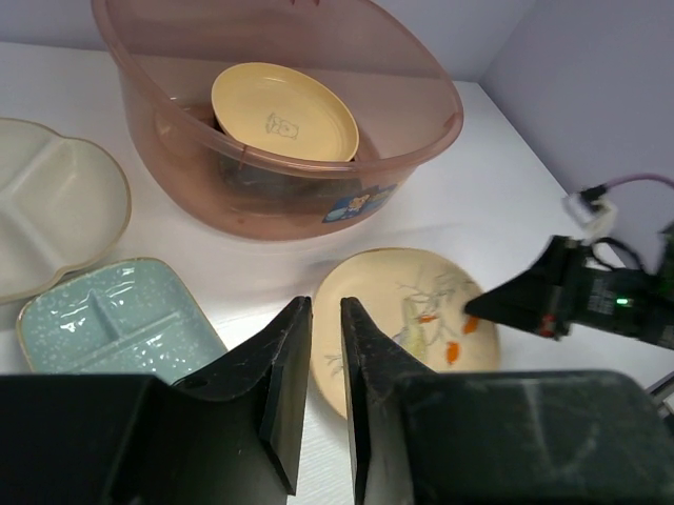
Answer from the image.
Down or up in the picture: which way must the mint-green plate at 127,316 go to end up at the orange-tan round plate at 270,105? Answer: up
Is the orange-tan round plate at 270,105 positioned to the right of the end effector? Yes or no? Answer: no
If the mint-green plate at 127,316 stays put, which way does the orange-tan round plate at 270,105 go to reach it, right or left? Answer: left
